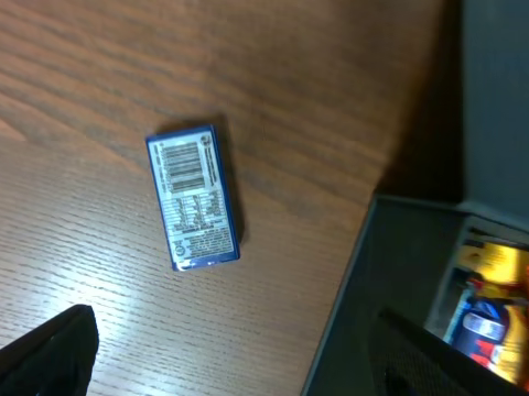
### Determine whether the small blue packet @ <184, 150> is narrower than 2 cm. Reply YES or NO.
NO.

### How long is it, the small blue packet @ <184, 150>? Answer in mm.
It's 75 mm long.

